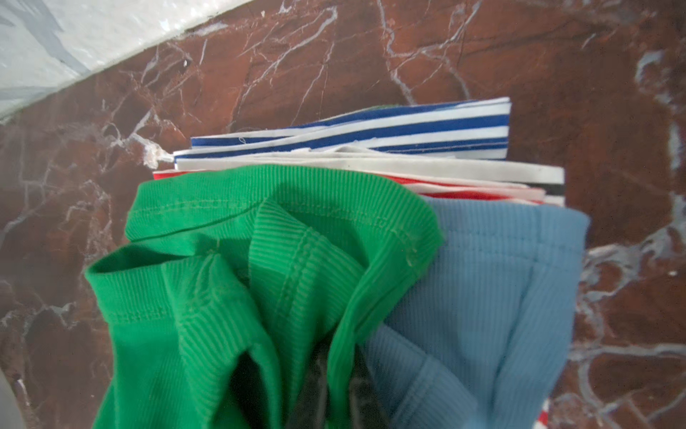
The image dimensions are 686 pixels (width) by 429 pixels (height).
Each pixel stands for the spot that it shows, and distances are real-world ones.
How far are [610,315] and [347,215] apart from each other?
0.445 ft

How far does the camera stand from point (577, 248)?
0.254ft

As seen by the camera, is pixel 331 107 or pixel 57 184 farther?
pixel 57 184

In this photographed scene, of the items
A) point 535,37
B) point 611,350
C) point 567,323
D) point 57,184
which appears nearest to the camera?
point 567,323

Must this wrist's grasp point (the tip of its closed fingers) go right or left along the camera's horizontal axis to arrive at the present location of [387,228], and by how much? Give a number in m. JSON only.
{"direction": "right", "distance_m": 0.017}

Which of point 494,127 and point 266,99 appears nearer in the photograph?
point 494,127

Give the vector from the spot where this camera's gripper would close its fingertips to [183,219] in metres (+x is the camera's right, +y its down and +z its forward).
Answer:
(-0.069, -0.049, 0.015)

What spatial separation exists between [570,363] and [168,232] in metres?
0.202

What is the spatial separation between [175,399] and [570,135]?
0.224m

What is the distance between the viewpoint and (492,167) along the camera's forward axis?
0.357 ft

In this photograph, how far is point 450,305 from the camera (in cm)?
8.9

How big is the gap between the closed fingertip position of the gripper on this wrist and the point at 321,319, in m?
0.024

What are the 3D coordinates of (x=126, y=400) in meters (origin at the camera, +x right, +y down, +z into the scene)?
(-0.091, 0.075, 0.105)

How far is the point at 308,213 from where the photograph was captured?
90mm

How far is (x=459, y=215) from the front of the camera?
8.7 centimetres

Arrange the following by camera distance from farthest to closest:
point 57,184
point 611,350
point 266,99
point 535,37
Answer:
point 57,184
point 266,99
point 535,37
point 611,350

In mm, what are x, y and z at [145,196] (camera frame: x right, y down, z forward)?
(-95, -9, 121)

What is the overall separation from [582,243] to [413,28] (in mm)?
147

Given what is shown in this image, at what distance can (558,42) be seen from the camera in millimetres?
131

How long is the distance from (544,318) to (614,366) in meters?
0.075

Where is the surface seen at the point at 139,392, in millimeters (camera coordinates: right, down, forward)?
(-86, 72, 106)

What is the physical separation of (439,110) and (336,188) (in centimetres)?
7.5

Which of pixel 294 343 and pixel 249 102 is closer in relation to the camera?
pixel 294 343

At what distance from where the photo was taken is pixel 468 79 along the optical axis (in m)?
0.142

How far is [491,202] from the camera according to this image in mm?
84

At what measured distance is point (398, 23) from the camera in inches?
6.23

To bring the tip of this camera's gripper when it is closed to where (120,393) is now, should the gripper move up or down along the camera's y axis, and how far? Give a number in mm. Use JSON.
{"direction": "down", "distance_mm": 22}
